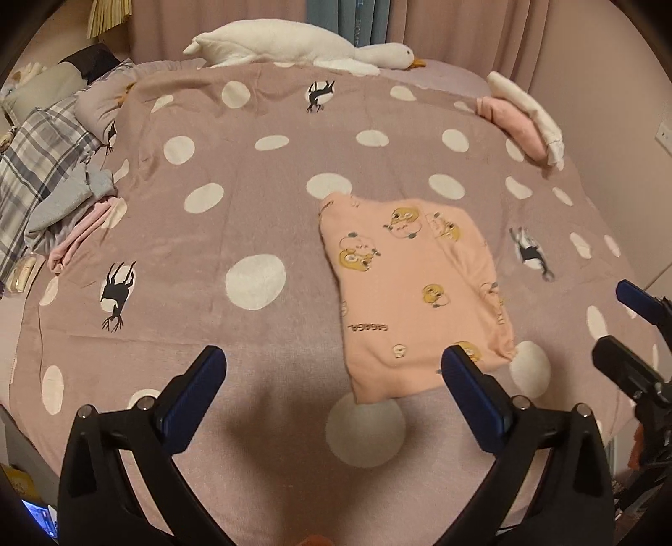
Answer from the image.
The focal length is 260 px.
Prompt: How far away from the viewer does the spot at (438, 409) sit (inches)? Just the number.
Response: 7.6

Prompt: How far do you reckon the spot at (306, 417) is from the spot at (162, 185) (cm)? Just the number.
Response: 43.0

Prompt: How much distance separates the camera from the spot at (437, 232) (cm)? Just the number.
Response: 28.5

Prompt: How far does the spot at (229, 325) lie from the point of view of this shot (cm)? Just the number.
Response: 23.2

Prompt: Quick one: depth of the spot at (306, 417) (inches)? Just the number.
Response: 7.4

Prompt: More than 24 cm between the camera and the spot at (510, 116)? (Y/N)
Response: Y

